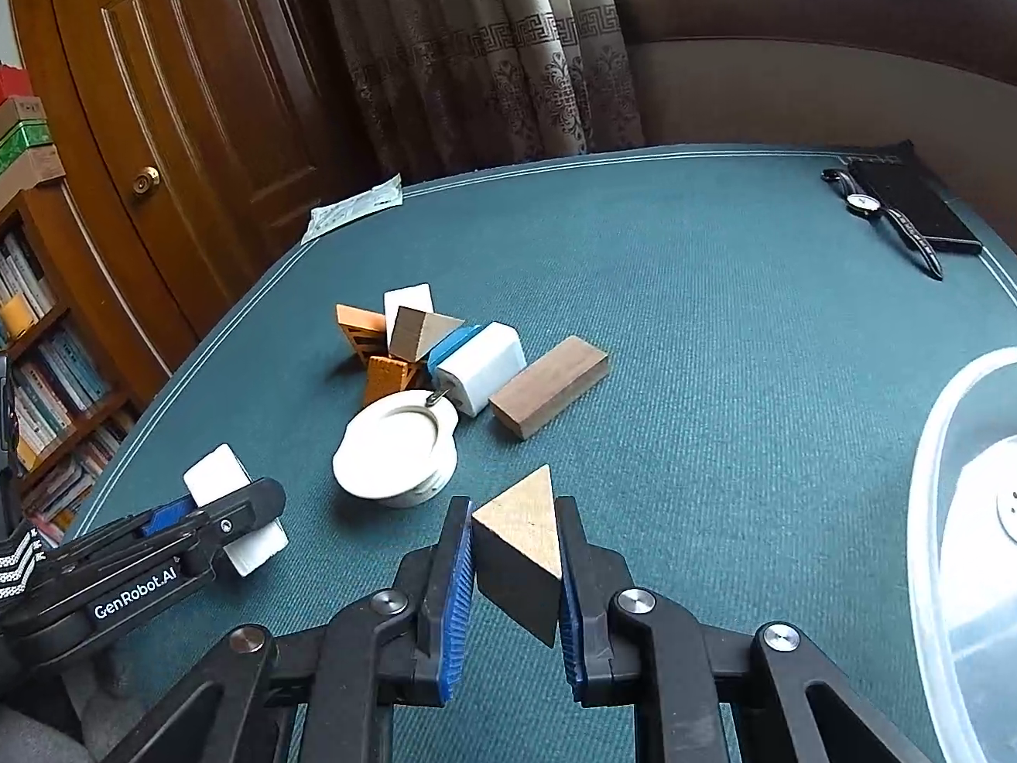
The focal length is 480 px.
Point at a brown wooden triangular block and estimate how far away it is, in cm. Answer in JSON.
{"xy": [418, 329], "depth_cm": 25.0}
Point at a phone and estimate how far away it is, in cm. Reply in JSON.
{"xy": [899, 186], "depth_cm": 30.0}
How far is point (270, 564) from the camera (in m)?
0.212
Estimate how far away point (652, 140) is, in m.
0.703
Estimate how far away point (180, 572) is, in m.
0.121
